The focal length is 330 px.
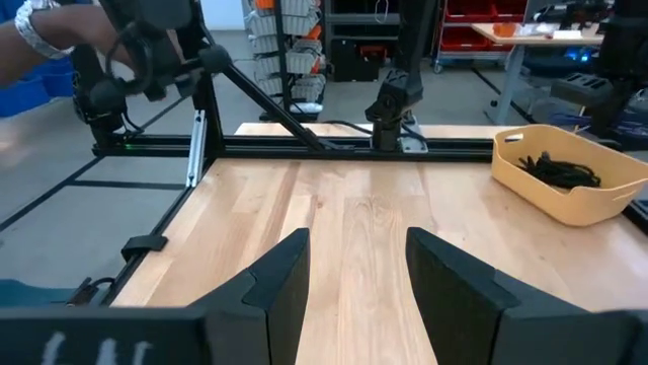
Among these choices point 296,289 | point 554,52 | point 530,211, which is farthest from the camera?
point 554,52

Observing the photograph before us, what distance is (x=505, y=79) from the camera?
101.24 inches

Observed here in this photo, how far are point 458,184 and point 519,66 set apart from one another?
2.441 meters

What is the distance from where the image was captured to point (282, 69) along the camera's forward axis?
2.547m

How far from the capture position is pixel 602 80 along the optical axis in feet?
1.264

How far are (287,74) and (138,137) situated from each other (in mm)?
2018

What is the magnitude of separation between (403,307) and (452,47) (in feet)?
13.694

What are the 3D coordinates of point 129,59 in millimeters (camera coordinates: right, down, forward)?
(-237, -149, 389)

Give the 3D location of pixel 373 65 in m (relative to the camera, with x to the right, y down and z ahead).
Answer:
(0.558, -1.389, 3.840)

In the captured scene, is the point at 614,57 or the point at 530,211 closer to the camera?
the point at 614,57

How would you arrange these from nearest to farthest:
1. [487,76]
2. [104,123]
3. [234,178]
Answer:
[234,178], [104,123], [487,76]

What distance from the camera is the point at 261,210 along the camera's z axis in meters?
0.530

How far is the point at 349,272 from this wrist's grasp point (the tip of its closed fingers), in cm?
32.4

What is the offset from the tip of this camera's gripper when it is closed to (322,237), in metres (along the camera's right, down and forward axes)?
(-0.015, 0.061, 0.364)

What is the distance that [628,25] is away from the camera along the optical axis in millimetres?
368

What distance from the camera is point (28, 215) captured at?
1890 mm

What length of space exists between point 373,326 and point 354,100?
305.8cm

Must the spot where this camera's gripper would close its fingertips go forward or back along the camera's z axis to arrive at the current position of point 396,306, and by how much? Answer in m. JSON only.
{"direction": "forward", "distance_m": 0.264}

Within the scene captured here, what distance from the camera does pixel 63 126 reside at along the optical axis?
9.825 feet

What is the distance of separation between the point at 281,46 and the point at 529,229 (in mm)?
2361

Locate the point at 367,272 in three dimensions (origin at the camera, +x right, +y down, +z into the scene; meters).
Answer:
(0.053, 0.114, 0.417)

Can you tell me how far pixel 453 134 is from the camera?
0.743 meters

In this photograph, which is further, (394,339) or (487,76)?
(487,76)

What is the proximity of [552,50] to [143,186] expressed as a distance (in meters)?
3.400

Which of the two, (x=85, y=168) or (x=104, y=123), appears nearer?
(x=104, y=123)

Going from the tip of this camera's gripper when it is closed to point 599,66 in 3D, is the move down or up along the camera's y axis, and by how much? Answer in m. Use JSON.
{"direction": "up", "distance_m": 0.164}

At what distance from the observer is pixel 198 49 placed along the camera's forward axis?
1.844 feet
